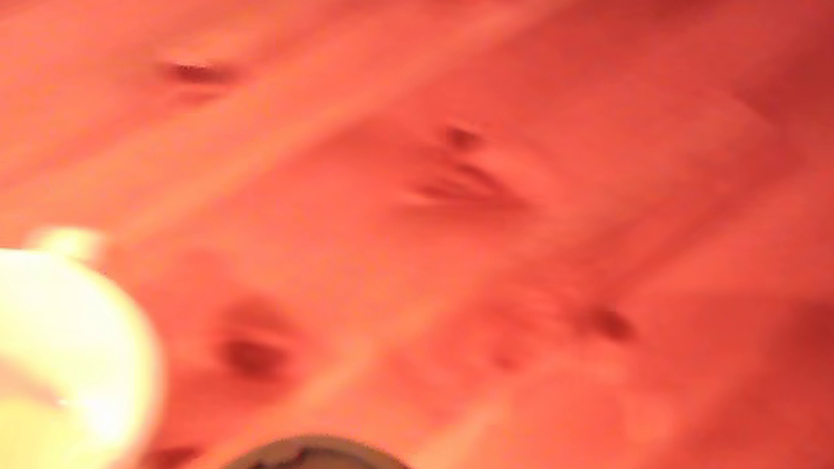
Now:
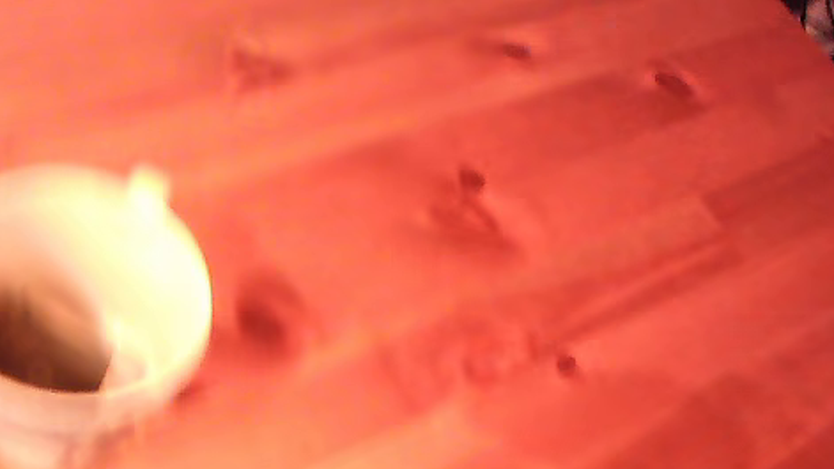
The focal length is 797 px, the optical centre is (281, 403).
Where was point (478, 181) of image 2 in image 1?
[471, 141]
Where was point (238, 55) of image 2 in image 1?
[180, 69]
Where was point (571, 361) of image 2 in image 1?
[621, 321]
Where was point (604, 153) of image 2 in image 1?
[615, 75]
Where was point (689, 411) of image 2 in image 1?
[778, 349]
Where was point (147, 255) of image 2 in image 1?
[77, 319]
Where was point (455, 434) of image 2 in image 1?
[497, 437]
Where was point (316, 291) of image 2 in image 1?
[306, 307]
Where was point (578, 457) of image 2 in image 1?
[651, 433]
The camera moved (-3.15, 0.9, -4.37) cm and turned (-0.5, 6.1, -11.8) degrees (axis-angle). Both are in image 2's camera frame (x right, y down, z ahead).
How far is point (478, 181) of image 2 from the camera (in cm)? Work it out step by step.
Same point in image 1: (471, 141)
Lens distortion: small
Without the rotation = (471, 141) rotated by (0.5, -6.1, 11.8) degrees = (433, 174)
Shift in x = 433 − 478 = -45 px
Pixels from centre = 433 − 281 = 152 px
Depth = (focal length × move right − pixels from centre × move ahead) ÷ shift = (797 × (-3.15) − 152 × (-4.37)) ÷ (-45) = (-2510.55 − (-664.24)) ÷ (-45) = -1846.31 ÷ (-45) = 41.0 cm
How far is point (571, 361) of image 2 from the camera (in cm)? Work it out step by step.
Same point in image 1: (621, 321)
Lens distortion: small
Without the rotation = (621, 321) rotated by (0.5, -6.1, 11.8) degrees = (535, 377)
Shift in x = 535 − 571 = -36 px
Pixels from centre = 535 − 281 = 254 px
Depth = (focal length × move right − pixels from centre × move ahead) ÷ shift = (797 × (-3.15) − 254 × (-4.37)) ÷ (-36) = (-2510.55 − (-1109.98)) ÷ (-36) = -1400.57 ÷ (-36) = 38.9 cm
